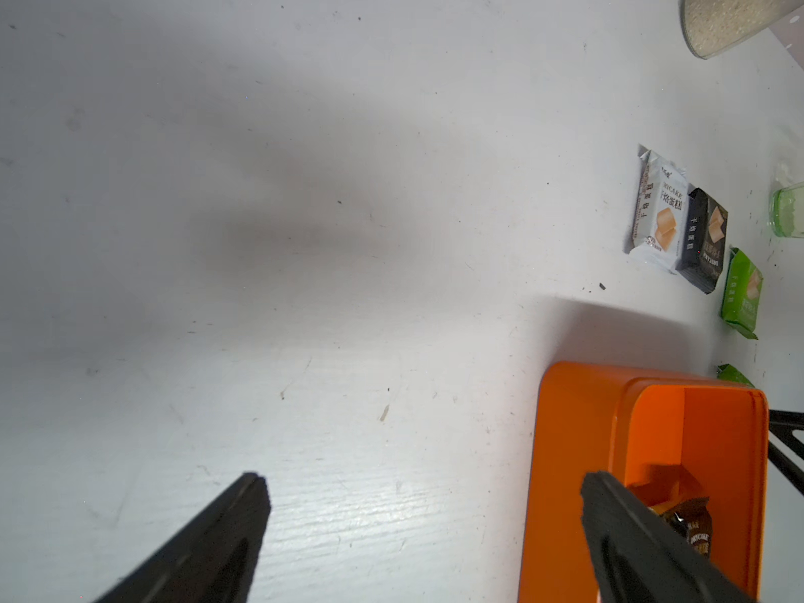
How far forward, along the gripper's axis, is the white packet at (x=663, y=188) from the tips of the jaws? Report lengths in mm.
Around 218 millimetres
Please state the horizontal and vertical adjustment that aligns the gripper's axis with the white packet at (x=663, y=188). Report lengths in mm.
Right: 190 millimetres, up: 35 millimetres
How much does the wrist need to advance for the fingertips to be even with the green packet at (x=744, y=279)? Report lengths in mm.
Around 250 millimetres
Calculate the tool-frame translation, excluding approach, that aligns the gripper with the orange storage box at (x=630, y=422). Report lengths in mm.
Right: 101 millimetres, down: 43 millimetres
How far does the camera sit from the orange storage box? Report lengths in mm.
Around 171 millimetres
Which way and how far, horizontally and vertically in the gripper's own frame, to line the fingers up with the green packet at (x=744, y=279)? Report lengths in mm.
Right: 321 millimetres, down: 55 millimetres
